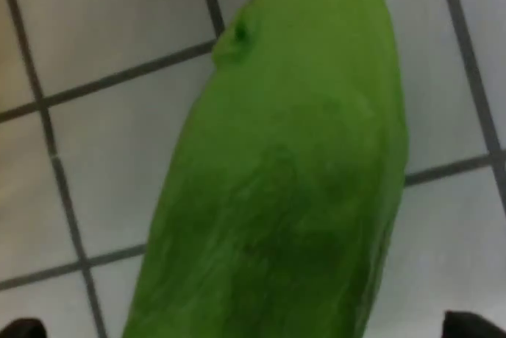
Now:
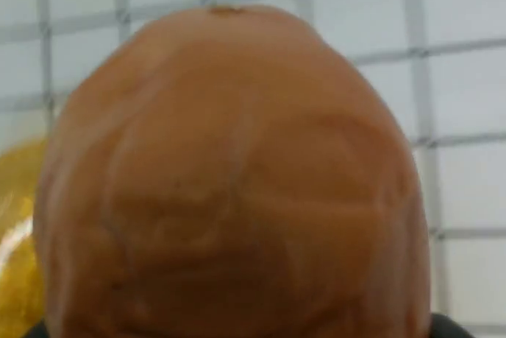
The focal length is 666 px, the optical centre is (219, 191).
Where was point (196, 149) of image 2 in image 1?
moved
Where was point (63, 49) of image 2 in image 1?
out of view
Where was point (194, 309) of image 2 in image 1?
moved
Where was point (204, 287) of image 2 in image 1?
moved
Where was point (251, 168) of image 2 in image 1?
moved
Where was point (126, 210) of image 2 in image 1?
moved
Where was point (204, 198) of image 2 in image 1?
moved
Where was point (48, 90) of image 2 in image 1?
out of view
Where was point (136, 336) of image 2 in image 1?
moved
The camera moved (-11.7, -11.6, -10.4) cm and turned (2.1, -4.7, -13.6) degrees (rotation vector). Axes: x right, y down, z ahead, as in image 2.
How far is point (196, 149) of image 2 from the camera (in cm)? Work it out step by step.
In image 1: it moved, so can't triangulate
Depth by eye ≈ 7.8 cm
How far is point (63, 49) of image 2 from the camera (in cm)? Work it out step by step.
In image 1: out of view, so can't triangulate
Depth by eye ≈ 34.9 cm
